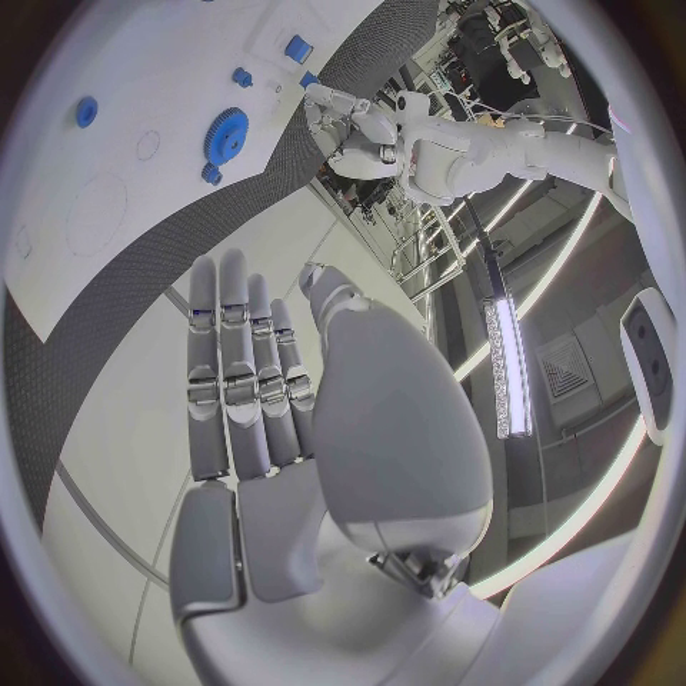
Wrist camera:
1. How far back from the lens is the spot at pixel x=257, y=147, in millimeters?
Close to 214 millimeters.
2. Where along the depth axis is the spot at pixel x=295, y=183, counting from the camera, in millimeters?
487 millimeters from the camera.
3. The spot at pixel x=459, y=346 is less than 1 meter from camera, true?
No
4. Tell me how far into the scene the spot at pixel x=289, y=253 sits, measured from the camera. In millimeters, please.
Depth: 1123 millimeters.
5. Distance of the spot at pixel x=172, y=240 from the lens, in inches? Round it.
About 7 inches from the camera.
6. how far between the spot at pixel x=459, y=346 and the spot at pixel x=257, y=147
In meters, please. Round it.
It's about 2.50 meters.
